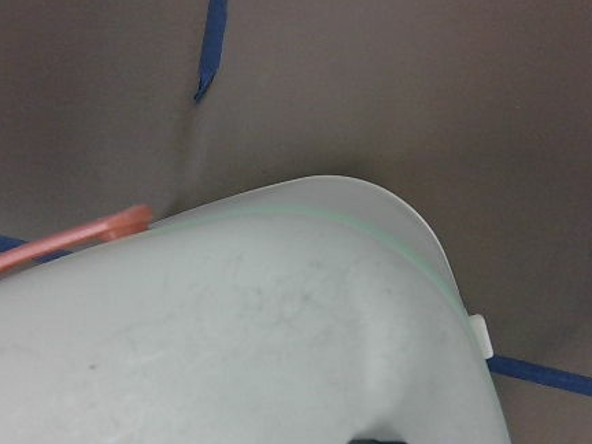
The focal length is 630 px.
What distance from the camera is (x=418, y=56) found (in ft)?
1.012

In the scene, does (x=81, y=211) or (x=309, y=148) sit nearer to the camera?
(x=309, y=148)

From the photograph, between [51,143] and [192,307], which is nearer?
[192,307]

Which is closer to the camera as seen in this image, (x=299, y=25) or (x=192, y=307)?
(x=192, y=307)

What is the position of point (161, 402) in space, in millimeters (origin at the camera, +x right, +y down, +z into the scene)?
(-33, 45, 157)

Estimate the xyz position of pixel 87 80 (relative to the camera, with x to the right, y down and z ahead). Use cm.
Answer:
(-10.9, -7.4, 34.1)

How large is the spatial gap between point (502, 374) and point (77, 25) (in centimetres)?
28.7

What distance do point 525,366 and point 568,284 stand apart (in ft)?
0.162

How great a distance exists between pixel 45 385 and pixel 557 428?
0.886 feet

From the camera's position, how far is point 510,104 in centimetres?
30.4

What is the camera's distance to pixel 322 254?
0.507 feet

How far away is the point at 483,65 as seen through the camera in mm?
303

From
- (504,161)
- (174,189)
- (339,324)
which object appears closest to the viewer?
(339,324)

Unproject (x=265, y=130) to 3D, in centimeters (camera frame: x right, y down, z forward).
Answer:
(-1.6, -4.7, 32.9)

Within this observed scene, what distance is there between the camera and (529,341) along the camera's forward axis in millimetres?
322

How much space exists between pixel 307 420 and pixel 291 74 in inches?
8.23

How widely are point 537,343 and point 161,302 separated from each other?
9.19 inches

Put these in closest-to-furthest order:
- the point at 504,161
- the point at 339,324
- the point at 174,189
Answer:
the point at 339,324
the point at 504,161
the point at 174,189

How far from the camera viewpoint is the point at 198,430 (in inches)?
6.14

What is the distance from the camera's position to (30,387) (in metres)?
0.164

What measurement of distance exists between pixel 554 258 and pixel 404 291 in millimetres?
188

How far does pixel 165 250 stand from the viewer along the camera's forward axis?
0.541 feet

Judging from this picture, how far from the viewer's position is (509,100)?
0.997 feet
